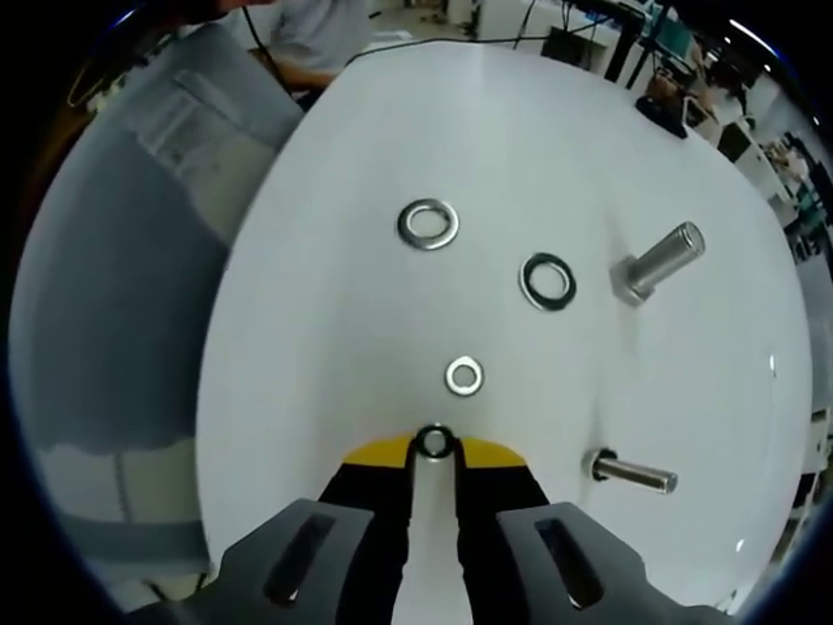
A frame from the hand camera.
How far into the scene is the small bolt, counting from the camera, in millimeters? Roughly is fine.
Answer: Around 80 millimeters.
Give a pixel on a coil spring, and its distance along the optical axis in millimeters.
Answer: I don't see any coil spring in this image.
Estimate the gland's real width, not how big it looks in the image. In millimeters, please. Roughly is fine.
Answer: I can't spot any gland.
